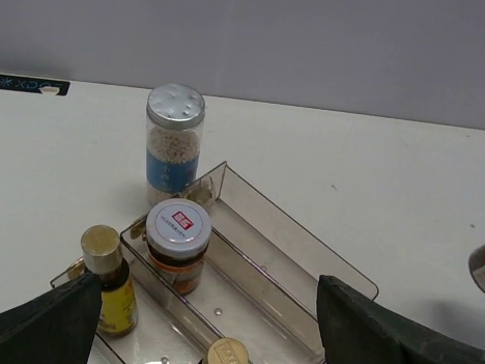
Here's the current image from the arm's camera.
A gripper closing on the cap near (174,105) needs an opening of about six centimetres.
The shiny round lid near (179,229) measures six centimetres across.
